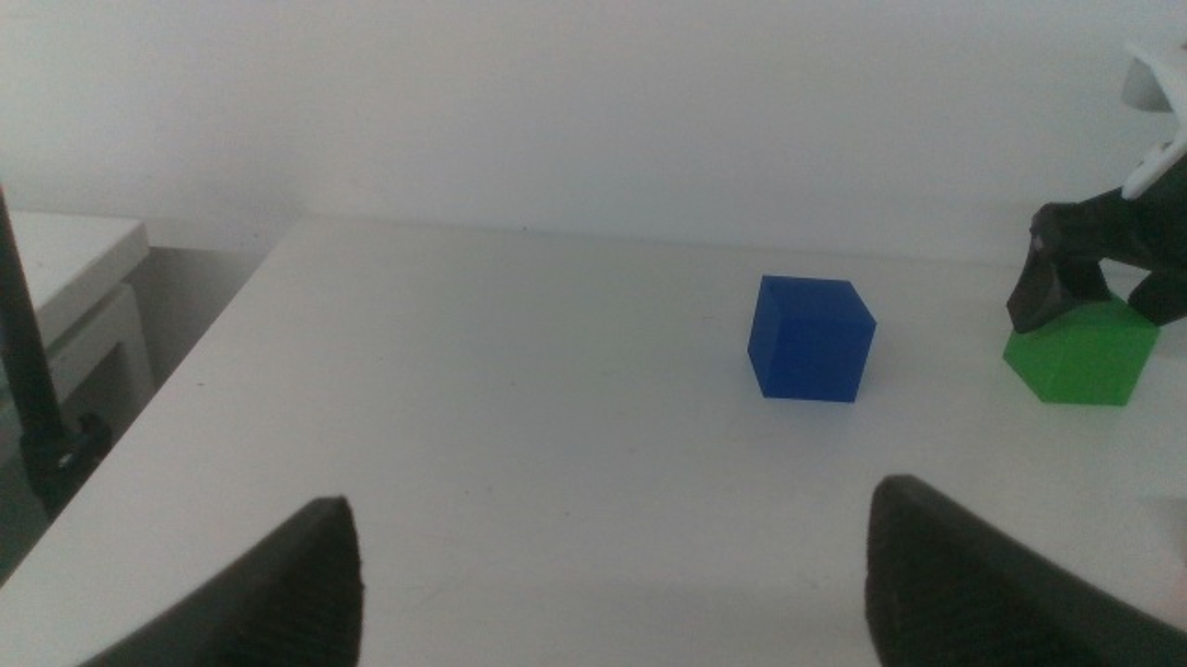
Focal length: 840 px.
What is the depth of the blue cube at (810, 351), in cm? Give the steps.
Physical size ≈ 6.7 cm
Edge pixels: (807, 399), (815, 279)
Size in the image = √((815 - 807)² + (399 - 279)²) = 120 px
Distance from the camera = focal length × physical size / size in the image = 840 × 6.7 / 120 = 46.9 cm
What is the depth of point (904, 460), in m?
0.421
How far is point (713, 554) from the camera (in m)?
0.354
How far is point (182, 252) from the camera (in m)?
0.670
